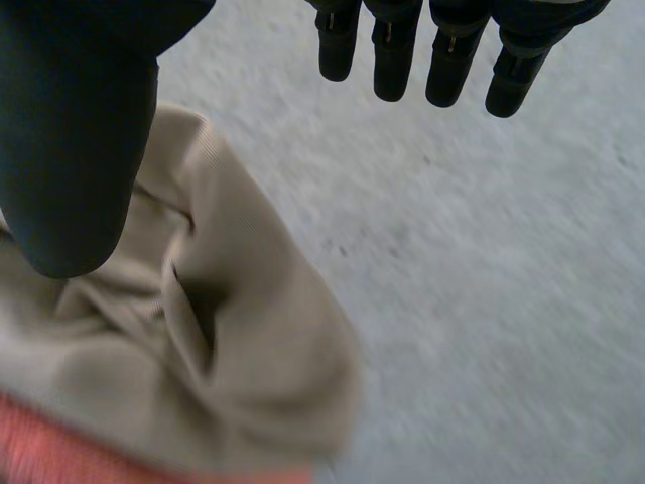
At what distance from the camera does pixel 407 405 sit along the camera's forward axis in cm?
59.0

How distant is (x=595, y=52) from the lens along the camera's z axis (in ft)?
1.861

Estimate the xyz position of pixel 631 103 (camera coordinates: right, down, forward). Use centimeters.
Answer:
(45.2, -19.6, 57.0)

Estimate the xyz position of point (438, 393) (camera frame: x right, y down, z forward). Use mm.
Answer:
(178, 231, 589)

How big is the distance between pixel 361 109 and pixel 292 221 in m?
0.190

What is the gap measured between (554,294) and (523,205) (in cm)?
14.1

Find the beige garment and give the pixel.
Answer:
(203,353)

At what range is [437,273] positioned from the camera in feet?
1.909

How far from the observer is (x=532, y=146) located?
574mm

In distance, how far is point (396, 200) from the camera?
57.8cm

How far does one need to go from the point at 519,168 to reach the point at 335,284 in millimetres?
317

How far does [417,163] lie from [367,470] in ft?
1.520

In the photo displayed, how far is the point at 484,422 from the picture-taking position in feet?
1.936

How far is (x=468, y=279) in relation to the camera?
582 millimetres

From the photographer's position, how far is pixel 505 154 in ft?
1.884
